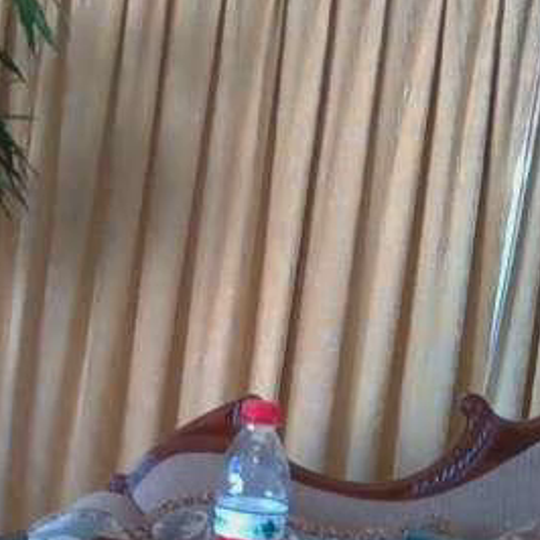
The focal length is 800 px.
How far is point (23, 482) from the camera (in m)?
2.759
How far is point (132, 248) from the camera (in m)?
2.689
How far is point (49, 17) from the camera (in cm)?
266.3
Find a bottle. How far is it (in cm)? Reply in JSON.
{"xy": [248, 528], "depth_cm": 66.5}
